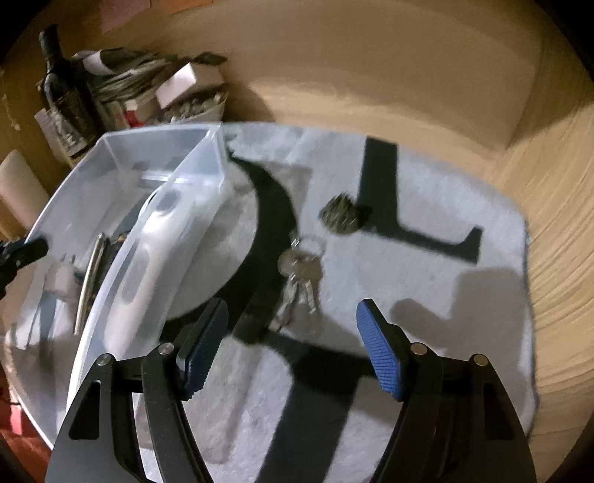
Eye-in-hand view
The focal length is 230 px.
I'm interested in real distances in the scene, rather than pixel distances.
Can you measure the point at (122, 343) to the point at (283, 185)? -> About 7.8 in, straight-line.
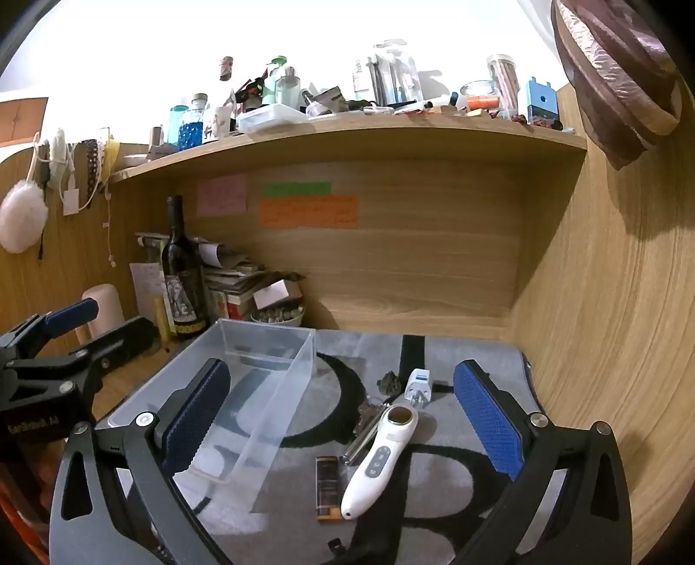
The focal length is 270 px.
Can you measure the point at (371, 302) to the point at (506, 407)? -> About 18.4 in, straight-line.
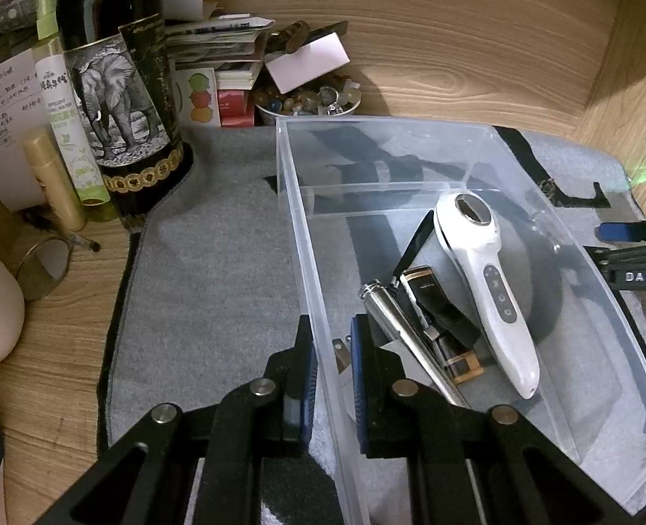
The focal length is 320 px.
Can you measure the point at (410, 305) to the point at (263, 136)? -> About 7.2 in, straight-line.
